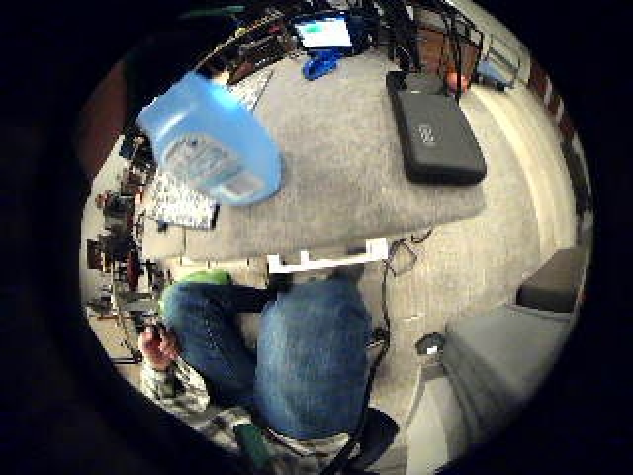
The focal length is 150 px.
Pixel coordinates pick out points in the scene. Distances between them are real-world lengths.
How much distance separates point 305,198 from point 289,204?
0.059 ft

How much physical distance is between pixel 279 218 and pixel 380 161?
0.117m

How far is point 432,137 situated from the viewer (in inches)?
3.93

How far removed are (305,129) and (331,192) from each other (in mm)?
86

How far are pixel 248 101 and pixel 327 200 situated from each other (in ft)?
0.706

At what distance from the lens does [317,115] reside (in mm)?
150

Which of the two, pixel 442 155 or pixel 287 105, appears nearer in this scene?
pixel 442 155

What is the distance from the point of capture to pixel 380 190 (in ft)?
0.427

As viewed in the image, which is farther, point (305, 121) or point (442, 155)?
point (305, 121)

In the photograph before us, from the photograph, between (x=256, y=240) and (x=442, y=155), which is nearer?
(x=442, y=155)

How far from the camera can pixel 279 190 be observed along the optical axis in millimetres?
155

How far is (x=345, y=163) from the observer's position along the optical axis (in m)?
0.140

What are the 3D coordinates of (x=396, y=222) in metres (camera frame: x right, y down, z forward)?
(0.068, -0.006, 0.125)

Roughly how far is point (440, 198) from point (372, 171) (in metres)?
0.070

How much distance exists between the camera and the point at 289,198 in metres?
0.151

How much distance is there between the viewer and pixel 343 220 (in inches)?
5.37

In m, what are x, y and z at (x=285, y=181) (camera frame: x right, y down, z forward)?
(-0.038, -0.051, 0.153)

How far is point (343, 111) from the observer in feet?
0.472

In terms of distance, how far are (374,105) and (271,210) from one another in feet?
0.564

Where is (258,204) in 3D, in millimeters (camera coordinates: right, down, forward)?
(-71, -27, 161)

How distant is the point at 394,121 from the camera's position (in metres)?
0.131
